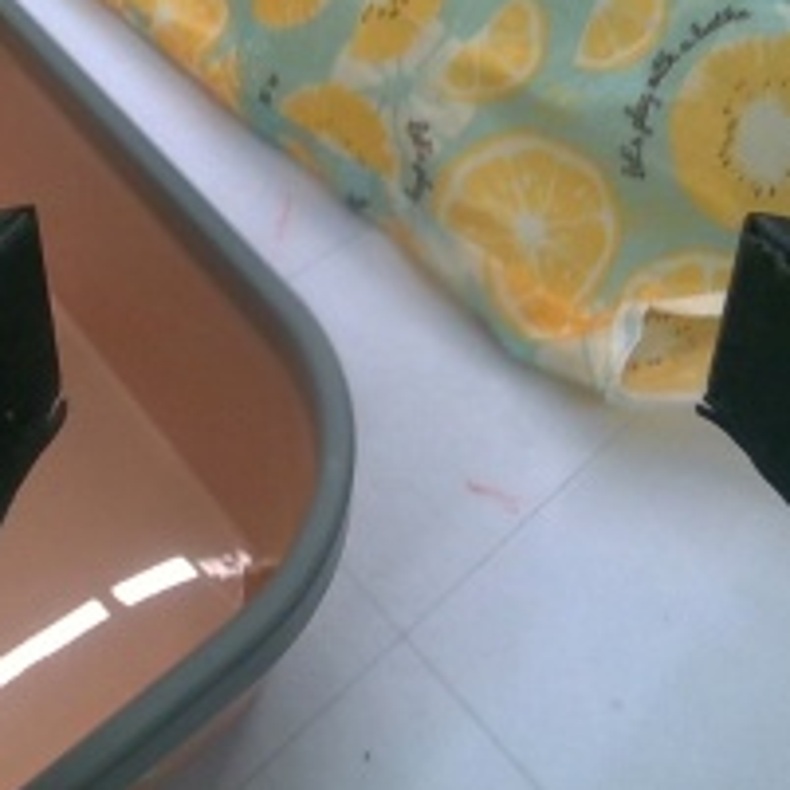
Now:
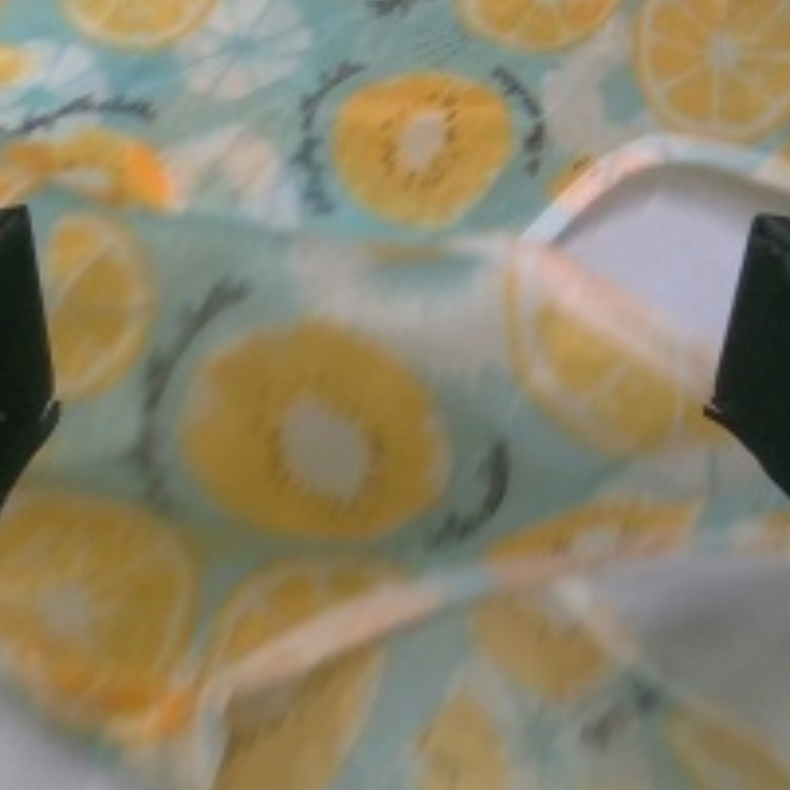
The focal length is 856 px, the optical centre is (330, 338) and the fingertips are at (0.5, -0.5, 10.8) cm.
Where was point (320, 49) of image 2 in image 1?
out of view
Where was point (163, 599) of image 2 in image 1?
[591, 254]
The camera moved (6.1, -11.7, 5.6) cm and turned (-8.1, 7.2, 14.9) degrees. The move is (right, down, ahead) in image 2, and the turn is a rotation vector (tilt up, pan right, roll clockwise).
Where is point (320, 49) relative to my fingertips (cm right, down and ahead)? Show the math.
Match in image 1: out of view, so can't triangulate
Depth by eye ≈ 24.6 cm
Right of the camera = (x - centre x) · depth / focal length = (320 - 330) · 24.6 / 856 = -0.3 cm
Down from the camera = (y - centre y) · depth / focal length = (49 - 338) · 24.6 / 856 = -8.3 cm
From the fingertips = (right, down, depth) - fingertips = (-0.3, -8.3, 24.6) - (0.5, -0.5, 10.8) = (-0.8, -7.8, 13.8) cm
Would the fingertips close on that exact spot? no
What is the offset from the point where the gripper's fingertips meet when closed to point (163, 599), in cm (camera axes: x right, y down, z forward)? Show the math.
Match in image 1: (591, 254)
Lens distortion: small
With the camera's turn undone = (591, 254) rotated by (8.1, -7.2, -14.9) degrees = (438, 83)
Shift in y = 83 - 599 = -516 px
Pixels from centre = 83 - 338 = -255 px
Depth = (focal length · move down - pixels from centre · move ahead) / shift = (856 · (-11.7) - (-255) · 5.6) / (-516) = (-10015.2 - (-1428)) / (-516) = -8587.2 / (-516) = 16.6 cm
Right of the camera = (x - centre x) · depth / focal length = (163 - 330) · 16.6 / 856 = -3.2 cm
Down from the camera = (y - centre y) · depth / focal length = (599 - 338) · 16.6 / 856 = 5.1 cm
From the fingertips = (right, down, depth) - fingertips = (-3.2, 5.1, 16.6) - (0.5, -0.5, 10.8) = (-3.7, 5.6, 5.8) cm
Would the fingertips close on that exact spot? no
